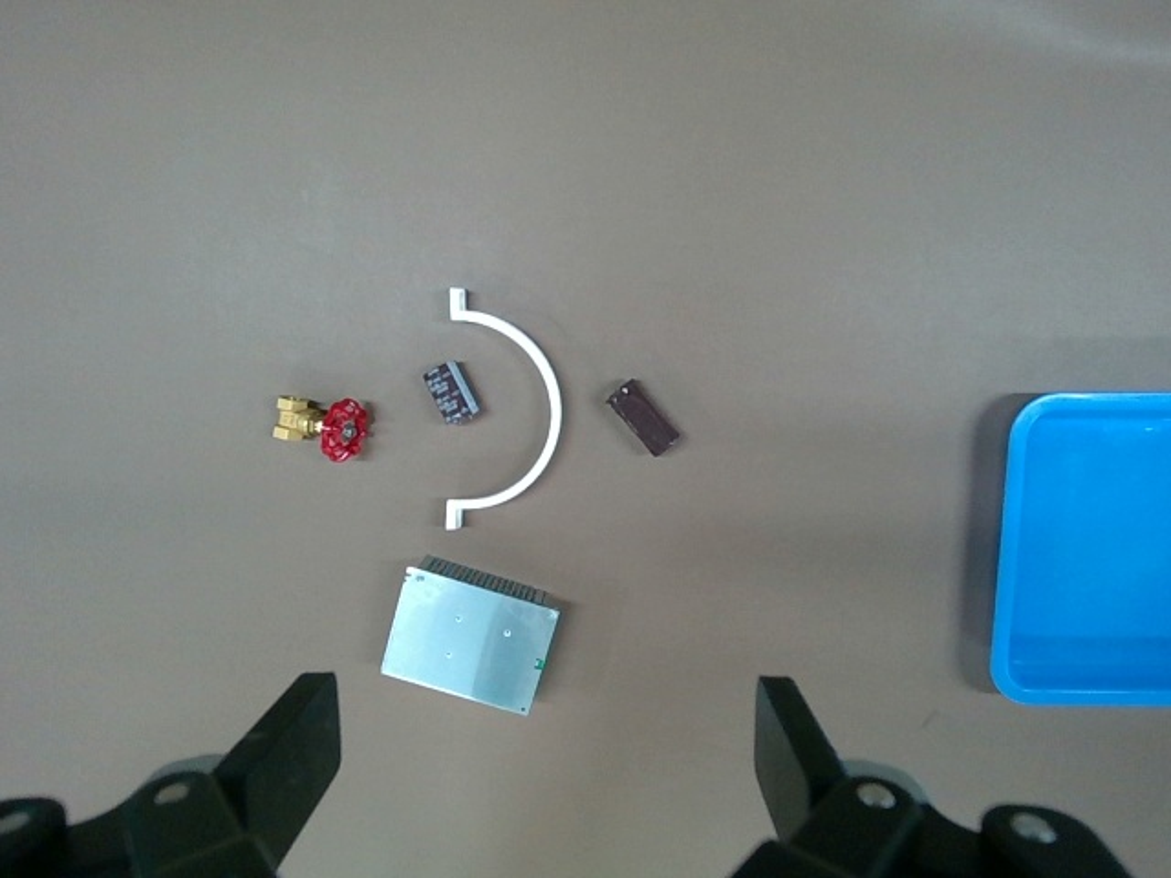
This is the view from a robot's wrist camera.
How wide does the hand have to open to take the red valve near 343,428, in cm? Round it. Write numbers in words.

Four centimetres.

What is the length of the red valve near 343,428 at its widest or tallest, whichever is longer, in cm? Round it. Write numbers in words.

Five centimetres.

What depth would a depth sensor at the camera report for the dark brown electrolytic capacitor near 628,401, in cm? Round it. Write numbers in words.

Fifty-eight centimetres.

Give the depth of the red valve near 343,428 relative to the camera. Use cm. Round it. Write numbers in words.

Fifty-seven centimetres.

